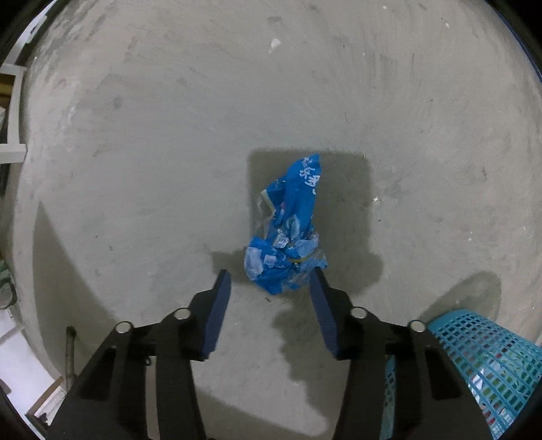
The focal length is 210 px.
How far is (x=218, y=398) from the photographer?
0.20 m

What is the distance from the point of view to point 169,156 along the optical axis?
15.4cm

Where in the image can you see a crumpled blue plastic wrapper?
[288, 237]

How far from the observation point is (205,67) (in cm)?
13.7

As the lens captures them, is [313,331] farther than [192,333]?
Yes

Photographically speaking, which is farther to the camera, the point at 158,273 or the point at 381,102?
the point at 158,273

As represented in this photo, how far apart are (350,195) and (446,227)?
10.8cm

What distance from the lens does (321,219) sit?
0.15 meters

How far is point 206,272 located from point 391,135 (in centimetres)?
19.2

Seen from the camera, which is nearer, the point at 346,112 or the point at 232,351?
the point at 346,112

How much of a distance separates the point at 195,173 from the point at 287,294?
0.401 feet

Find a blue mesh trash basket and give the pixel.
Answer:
(488,369)

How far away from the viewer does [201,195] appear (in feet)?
0.52

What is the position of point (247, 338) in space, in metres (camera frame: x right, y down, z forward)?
(-0.020, 0.109, 0.178)

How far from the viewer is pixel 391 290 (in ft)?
0.52

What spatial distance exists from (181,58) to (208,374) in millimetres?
338

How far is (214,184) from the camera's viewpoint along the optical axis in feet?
0.51

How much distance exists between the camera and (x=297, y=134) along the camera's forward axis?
14.3 cm

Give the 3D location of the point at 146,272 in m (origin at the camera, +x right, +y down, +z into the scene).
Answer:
(-0.119, 0.048, 0.176)
